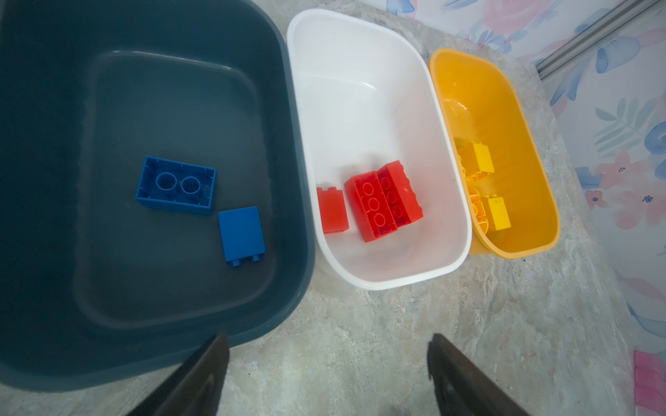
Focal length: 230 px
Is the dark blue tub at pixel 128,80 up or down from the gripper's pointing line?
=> It's up.
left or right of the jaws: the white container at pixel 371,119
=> Right.
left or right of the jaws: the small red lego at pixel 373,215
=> Right.
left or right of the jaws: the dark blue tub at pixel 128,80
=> Left.
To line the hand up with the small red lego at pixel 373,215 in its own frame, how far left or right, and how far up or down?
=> You'd move 0.049 m right and 0.021 m down.
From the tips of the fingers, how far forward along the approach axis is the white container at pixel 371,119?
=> 0.251 m in the pointing direction.
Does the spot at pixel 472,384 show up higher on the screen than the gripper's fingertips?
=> No.
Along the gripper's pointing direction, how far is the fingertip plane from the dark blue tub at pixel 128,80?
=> Something like 0.165 m.
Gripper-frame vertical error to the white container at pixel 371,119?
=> Shift 0.055 m up.
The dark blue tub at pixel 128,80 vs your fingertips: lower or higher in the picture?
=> The dark blue tub at pixel 128,80 is higher in the picture.
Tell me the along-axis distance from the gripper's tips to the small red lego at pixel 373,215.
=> About 0.149 m, forward only.
